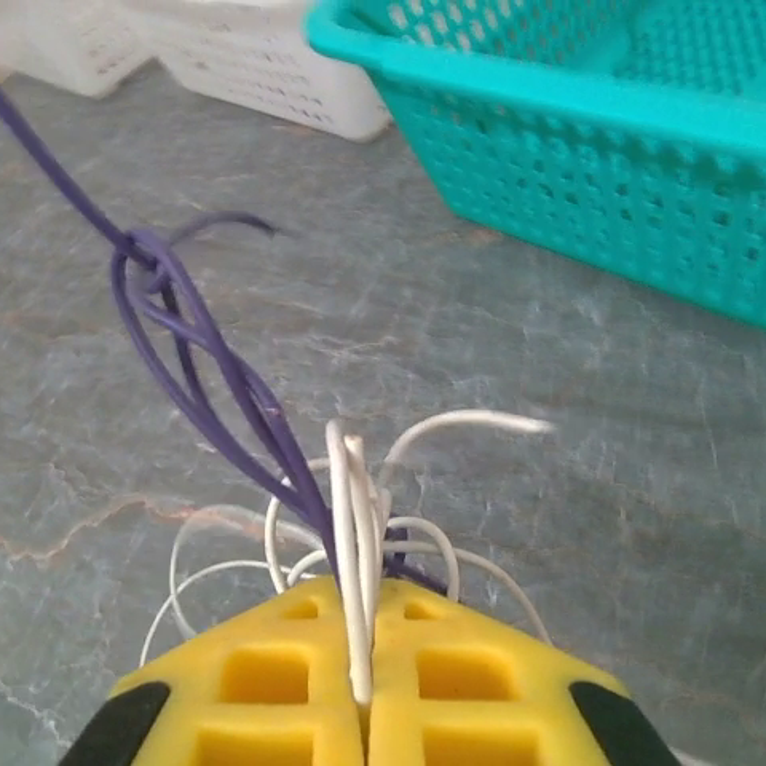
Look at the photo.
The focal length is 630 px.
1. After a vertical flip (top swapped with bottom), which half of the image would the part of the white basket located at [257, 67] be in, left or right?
left
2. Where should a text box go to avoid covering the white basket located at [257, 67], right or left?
right
